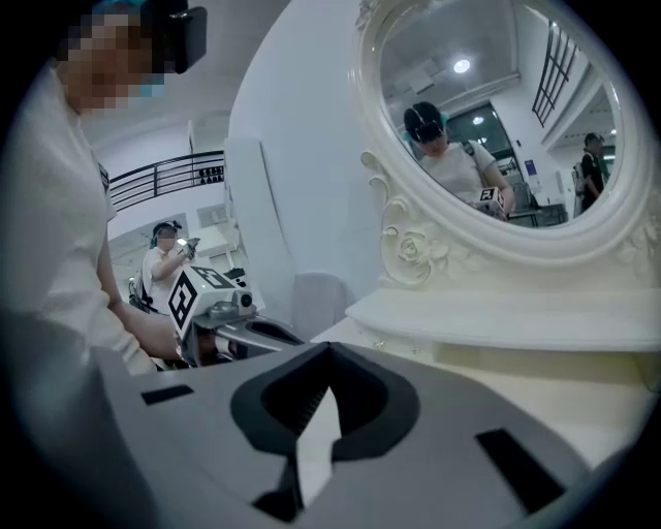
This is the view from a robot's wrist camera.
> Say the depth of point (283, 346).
Its depth is about 13.8 centimetres.
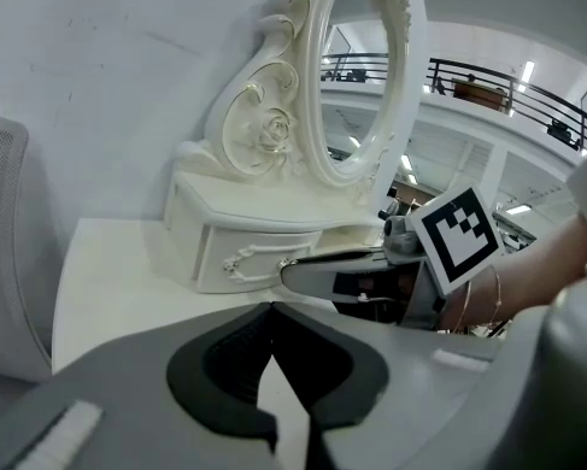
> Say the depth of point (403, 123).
Its depth is about 73.7 centimetres.
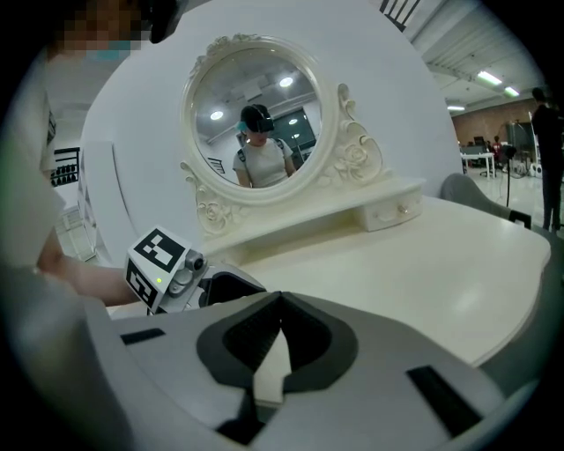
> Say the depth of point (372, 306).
Its depth is about 13.6 centimetres.
